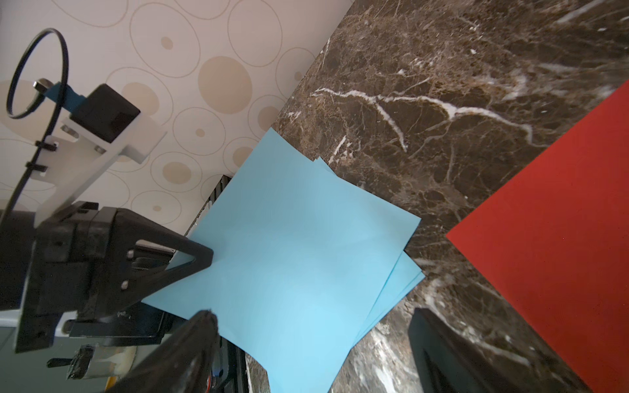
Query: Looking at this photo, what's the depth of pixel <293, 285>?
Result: Depth: 9.0 in.
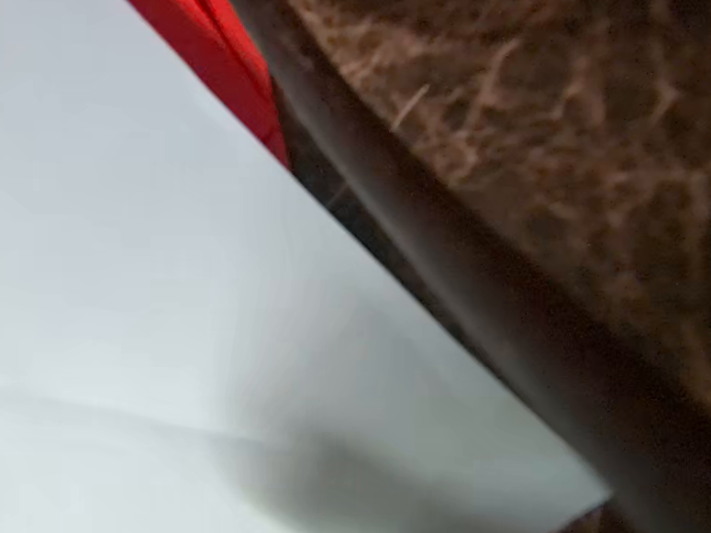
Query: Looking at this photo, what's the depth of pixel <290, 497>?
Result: Depth: 4.2 in.
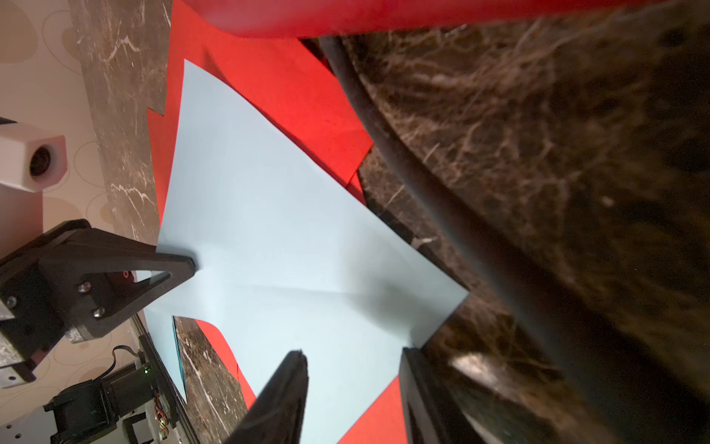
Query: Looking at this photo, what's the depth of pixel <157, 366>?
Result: Depth: 18.6 in.
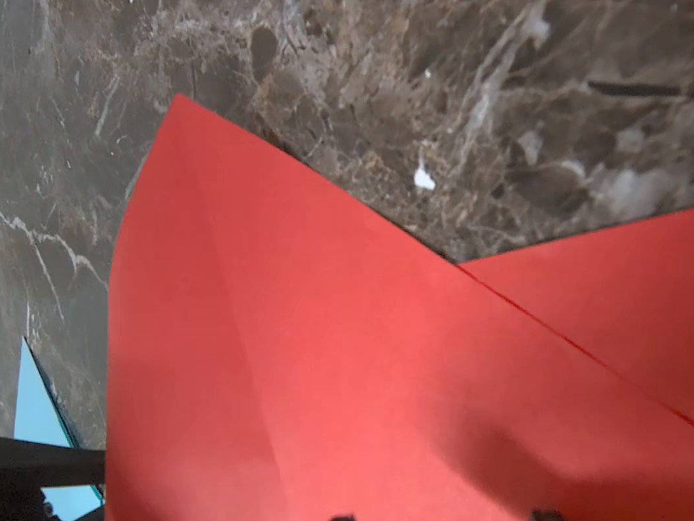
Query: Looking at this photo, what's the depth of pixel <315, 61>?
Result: Depth: 5.8 in.
